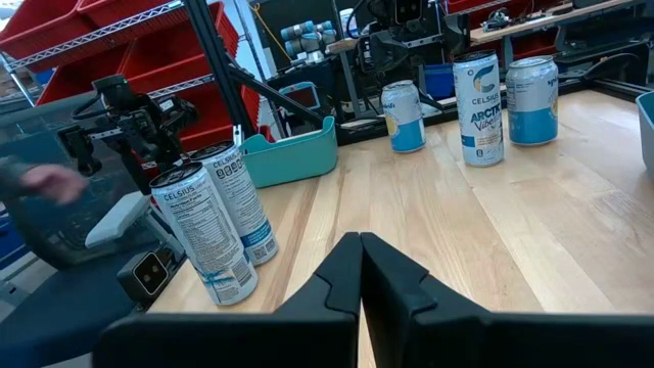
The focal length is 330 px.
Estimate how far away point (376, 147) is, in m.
0.694
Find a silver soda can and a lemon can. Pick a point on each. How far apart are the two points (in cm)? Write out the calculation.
Silver soda can: pixel (475, 66), depth ≈ 43.2 cm
Lemon can: pixel (401, 97), depth ≈ 57.5 cm
Gap across the image ≈ 6.7 cm
Depth gap = 57.5 − 43.2 = 14.3 cm
Total distance = √(gap across the image² + depth gap²) = √(6.7² + 14.3²) = 15.8 cm
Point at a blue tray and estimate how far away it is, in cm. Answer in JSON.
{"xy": [296, 158], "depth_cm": 63.2}
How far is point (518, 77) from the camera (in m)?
0.468
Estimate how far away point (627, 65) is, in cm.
62.2
